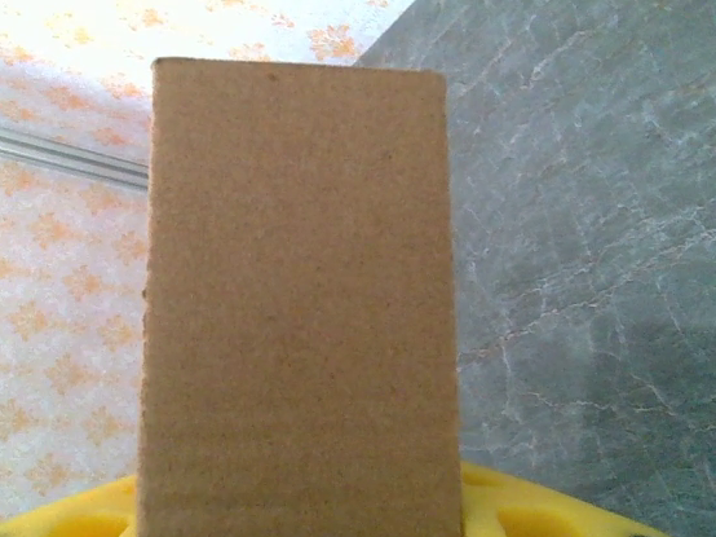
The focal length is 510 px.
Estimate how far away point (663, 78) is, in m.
0.24
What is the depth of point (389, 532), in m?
0.07
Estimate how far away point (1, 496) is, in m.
0.69
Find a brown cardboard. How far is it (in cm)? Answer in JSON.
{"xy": [300, 470], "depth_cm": 6.7}
